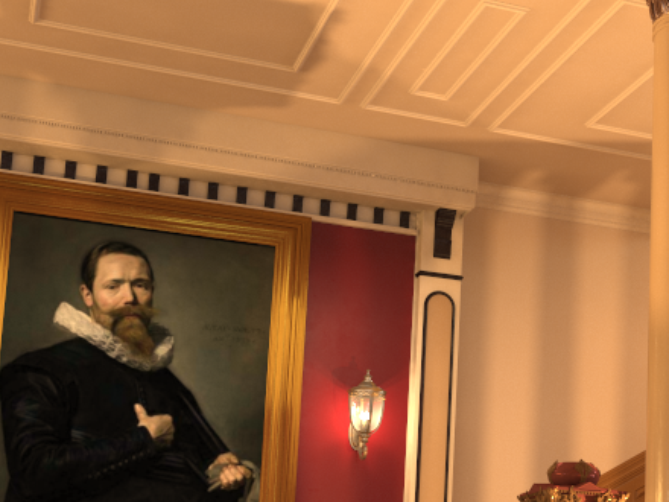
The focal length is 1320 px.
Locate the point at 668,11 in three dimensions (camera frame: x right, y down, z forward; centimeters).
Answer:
(165, -119, 669)

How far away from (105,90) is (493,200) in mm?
3442

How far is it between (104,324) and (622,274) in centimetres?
465

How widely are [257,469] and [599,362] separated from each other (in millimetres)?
3321

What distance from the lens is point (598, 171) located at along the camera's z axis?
37.2 ft

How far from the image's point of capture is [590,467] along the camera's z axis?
284 inches

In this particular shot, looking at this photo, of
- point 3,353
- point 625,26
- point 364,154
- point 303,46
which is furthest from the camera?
point 364,154

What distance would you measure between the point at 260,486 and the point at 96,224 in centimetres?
237

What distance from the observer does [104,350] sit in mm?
10384

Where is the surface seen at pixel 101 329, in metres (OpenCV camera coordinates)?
(-1.75, 0.62, 10.42)

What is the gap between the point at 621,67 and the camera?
9.43 meters

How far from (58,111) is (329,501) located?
141 inches

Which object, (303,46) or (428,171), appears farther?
(428,171)

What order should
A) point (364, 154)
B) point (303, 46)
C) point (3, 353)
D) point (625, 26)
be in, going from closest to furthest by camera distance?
point (625, 26) < point (303, 46) < point (3, 353) < point (364, 154)

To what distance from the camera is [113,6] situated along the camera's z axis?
9.20 metres

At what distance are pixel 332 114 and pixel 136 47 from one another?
163cm

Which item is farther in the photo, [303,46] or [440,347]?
[440,347]

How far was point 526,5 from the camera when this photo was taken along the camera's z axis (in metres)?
8.69

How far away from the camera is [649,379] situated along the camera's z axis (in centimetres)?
623

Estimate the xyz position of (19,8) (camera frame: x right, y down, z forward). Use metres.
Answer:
(-2.04, -1.53, 9.34)

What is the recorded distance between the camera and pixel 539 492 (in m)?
7.15

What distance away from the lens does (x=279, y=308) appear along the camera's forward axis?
10801mm

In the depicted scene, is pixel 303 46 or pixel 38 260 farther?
pixel 38 260
